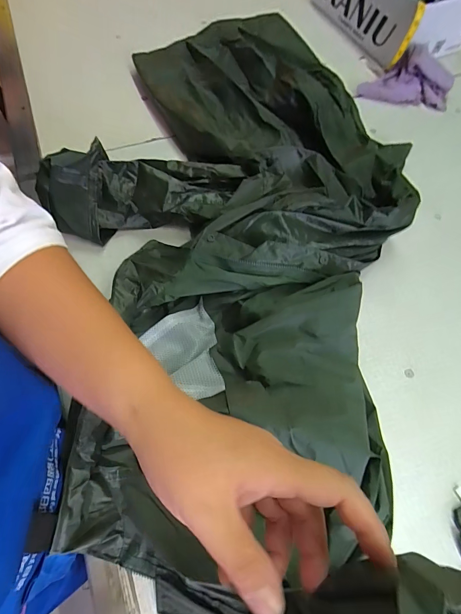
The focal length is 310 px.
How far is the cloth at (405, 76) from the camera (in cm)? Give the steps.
Edges: (356, 88), (446, 105)
Physical size ~ 22.1 cm
Size in pixels = sqrt((446 - 356)**2 + (105 - 88)**2) = 92 px
Distance from the camera = focal length * physical size / size in pixels = 310 * 22.1 / 92 = 74.5 cm
